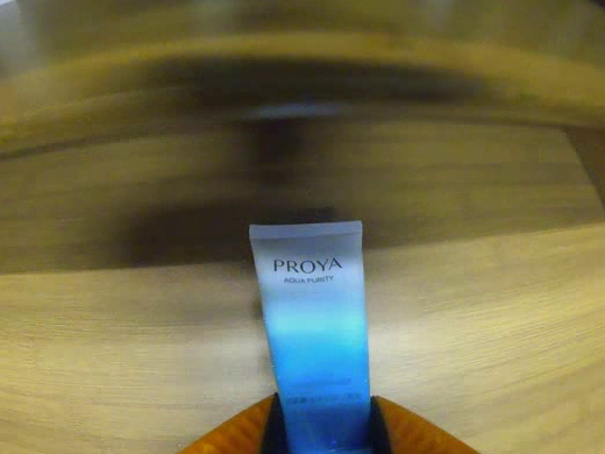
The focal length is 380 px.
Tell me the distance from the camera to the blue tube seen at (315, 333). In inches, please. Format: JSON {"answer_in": 4.7}
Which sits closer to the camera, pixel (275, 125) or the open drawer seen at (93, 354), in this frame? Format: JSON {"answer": "open drawer seen at (93, 354)"}
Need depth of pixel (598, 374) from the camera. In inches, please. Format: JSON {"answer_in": 6.3}
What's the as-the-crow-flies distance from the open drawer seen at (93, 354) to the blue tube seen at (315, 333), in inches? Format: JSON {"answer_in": 4.5}
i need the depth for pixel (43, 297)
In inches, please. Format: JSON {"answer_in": 6.4}
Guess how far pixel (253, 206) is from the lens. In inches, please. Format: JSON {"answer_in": 7.7}
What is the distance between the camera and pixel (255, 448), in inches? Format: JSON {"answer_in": 3.7}
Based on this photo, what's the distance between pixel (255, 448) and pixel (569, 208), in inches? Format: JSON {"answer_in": 9.6}
